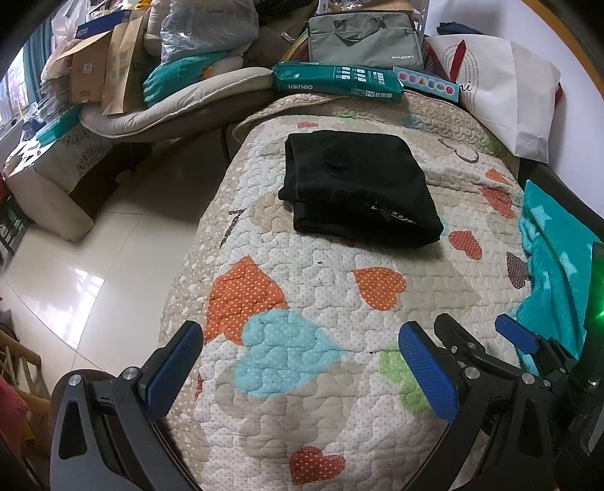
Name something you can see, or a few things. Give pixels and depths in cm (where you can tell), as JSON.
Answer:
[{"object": "green paper ream", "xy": [335, 81], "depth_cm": 44.1}, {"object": "grey laptop bag", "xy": [362, 38]}, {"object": "white paper bag", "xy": [506, 90]}, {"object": "tiled floor", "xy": [94, 264]}, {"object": "black pants", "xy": [355, 185], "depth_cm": 22.3}, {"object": "heart-patterned quilt", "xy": [321, 309], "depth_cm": 22.2}]

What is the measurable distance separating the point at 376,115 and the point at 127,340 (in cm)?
90.9

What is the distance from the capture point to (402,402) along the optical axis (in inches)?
6.46

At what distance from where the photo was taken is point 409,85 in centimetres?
48.8

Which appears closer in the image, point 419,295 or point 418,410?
point 418,410

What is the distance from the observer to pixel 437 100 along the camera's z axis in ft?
1.542

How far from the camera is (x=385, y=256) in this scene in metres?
0.263

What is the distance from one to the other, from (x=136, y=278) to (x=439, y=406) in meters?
0.800

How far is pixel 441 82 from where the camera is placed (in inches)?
17.19

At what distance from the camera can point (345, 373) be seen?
18.5 cm

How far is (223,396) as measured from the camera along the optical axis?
0.170 m

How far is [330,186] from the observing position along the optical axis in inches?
8.88

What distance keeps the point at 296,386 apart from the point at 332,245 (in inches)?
6.15

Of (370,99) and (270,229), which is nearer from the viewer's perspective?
(270,229)

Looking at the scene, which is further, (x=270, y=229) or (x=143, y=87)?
(x=143, y=87)

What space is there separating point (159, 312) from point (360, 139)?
0.644 m

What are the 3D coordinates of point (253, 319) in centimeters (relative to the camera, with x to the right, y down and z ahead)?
(-4.5, 6.3, 21.5)

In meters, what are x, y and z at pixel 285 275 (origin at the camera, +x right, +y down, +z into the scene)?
(-0.016, 0.022, 0.242)
